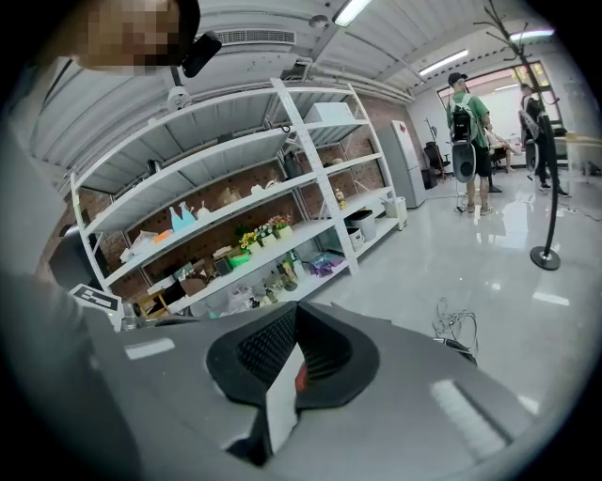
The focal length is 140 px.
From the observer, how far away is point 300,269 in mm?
1247

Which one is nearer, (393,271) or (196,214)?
(196,214)

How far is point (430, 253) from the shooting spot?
1.062 meters

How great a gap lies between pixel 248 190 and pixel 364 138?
87.29 inches

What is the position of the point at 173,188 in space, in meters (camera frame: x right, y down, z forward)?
(-1.051, -0.410, 0.912)

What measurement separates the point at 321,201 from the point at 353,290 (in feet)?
3.940

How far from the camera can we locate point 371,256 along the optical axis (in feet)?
4.890

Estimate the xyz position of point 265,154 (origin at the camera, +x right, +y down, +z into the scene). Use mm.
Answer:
(-343, -818, 1262)

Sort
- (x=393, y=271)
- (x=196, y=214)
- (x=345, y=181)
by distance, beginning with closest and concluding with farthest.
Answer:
(x=196, y=214), (x=393, y=271), (x=345, y=181)

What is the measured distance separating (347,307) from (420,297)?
0.532 m

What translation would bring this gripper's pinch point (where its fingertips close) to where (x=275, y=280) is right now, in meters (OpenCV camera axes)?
(-0.241, 0.358, 1.226)

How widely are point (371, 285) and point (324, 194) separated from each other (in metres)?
0.844

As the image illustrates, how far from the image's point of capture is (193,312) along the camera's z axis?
4.152 feet

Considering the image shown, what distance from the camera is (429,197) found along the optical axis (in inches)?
86.91

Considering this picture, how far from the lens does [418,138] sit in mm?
3159

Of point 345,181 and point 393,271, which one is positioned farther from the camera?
point 345,181

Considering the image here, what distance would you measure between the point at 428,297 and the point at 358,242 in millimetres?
749

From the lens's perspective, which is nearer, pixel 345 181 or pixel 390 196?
pixel 390 196

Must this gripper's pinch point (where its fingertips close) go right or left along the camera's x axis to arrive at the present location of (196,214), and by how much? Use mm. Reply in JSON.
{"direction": "left", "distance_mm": 777}

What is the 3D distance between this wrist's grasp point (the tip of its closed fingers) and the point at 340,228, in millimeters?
1155

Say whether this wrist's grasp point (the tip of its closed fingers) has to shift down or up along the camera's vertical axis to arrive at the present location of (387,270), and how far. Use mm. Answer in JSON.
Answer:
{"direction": "down", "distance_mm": 241}

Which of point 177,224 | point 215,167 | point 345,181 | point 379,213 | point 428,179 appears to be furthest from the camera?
point 428,179

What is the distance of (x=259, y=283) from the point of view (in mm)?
1525

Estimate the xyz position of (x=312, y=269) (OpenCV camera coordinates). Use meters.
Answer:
(0.112, 0.295, 1.322)

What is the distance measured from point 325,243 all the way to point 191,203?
162.0cm

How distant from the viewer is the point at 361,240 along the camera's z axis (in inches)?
52.35

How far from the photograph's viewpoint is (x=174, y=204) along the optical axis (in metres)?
1.174
